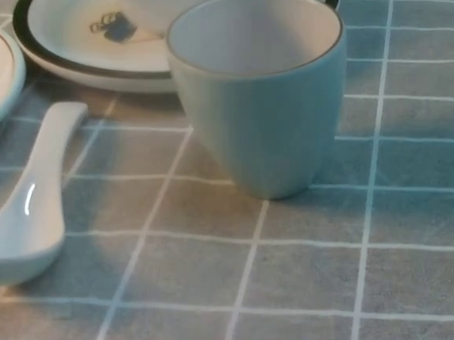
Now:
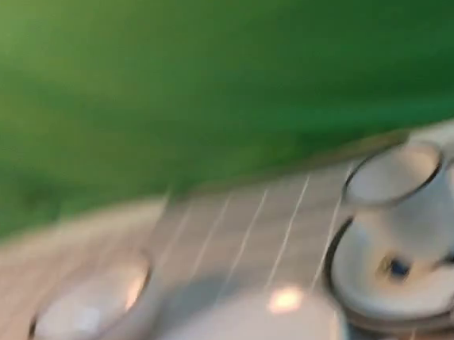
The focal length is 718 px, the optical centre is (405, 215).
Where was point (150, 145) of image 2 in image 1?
out of view
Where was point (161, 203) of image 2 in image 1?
out of view
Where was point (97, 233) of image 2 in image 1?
out of view
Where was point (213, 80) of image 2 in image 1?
out of view
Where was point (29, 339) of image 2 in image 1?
out of view
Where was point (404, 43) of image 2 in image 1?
out of view
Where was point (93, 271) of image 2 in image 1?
out of view
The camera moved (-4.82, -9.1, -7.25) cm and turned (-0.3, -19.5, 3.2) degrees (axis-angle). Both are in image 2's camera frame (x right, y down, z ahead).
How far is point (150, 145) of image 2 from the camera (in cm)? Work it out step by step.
In image 1: out of view, so can't triangulate
Depth ≈ 75.5 cm
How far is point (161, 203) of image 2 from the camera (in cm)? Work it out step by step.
In image 1: out of view, so can't triangulate
Depth ≈ 65.9 cm
